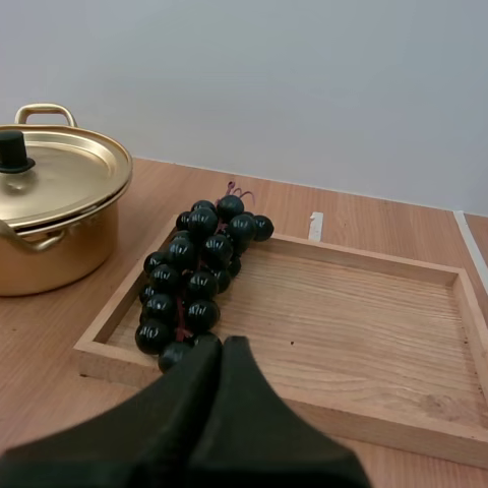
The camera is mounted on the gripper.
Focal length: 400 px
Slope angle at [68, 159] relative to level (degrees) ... 11
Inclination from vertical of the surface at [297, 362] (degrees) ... 89
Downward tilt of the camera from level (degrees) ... 36
